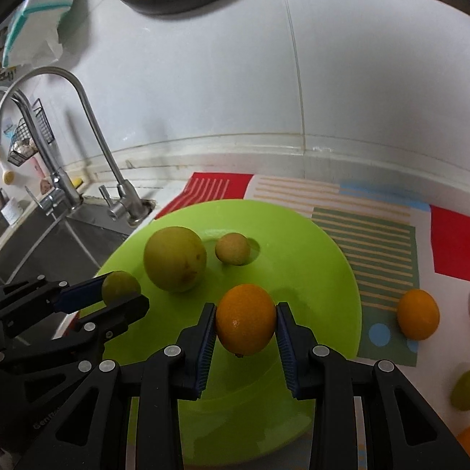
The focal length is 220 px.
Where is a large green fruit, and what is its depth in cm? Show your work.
Pixel: (175, 253)
Edge pixels: (174, 226), (174, 291)
Apparent size = 291 - 226 = 65 px
Physical size ≈ 4.7 cm
Distance from the camera = focal length · physical size / apparent size = 220 · 4.7 / 65 = 15.9 cm
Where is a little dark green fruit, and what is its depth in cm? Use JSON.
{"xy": [119, 284], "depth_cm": 13.7}
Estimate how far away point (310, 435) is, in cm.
9.0
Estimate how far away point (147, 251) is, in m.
0.152
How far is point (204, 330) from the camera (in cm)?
9.3
